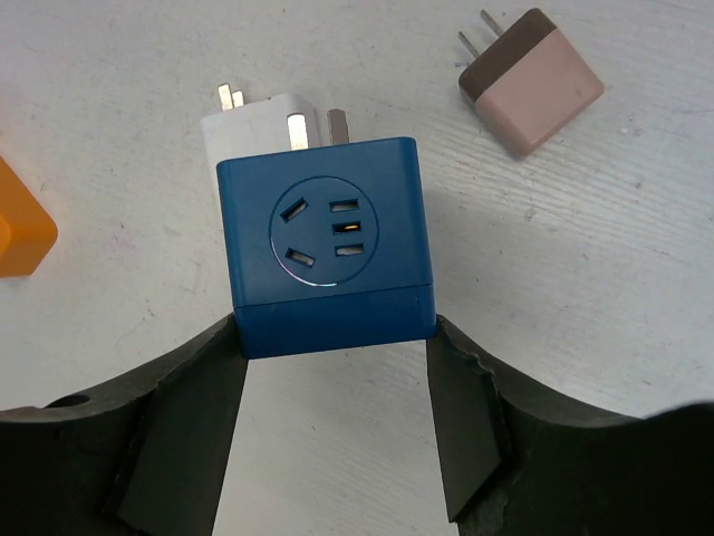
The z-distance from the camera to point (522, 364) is 0.215 meters.
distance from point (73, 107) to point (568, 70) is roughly 0.280 meters
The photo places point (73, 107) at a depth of 0.270 meters.
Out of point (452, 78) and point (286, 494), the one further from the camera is point (286, 494).
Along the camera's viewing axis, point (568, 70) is 0.171 meters out.
